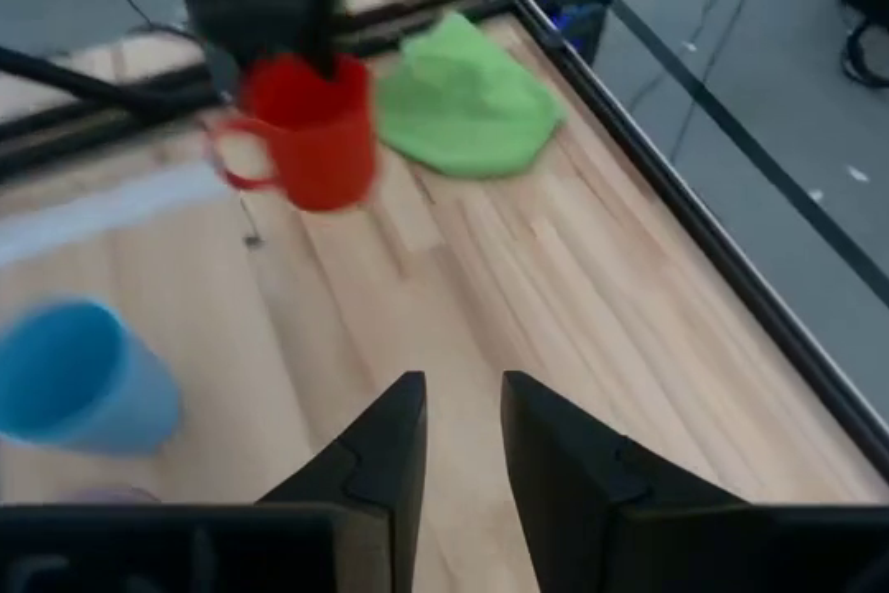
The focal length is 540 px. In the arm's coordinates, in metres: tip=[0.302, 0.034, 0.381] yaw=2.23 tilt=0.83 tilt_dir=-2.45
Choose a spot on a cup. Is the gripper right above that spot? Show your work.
Cup: at (74, 392)
Where the gripper would land: (451, 528)
Error right in the image ≈ -0.241 m
Error up in the image ≈ 0.065 m
Image right, in the arm's axes = (cos(yaw), sin(yaw)) = (cos(2.23), sin(2.23)) = (-0.612, 0.790)
Image up, in the arm's axes = (-sin(yaw), cos(yaw)) = (-0.790, -0.612)
Move = error right * image right + error up * image up = -0.241 * (-0.612, 0.790) + 0.065 * (-0.790, -0.612) = (0.096, -0.230) m
Goal = tip + move = (0.302, 0.034) + (0.096, -0.230) = (0.398, -0.196) m
Length of the move = sqrt(0.096^2 + (-0.230)^2) = 0.249 m
Lined up (within 0.02 m)? 0.249 >= 0.02, so no
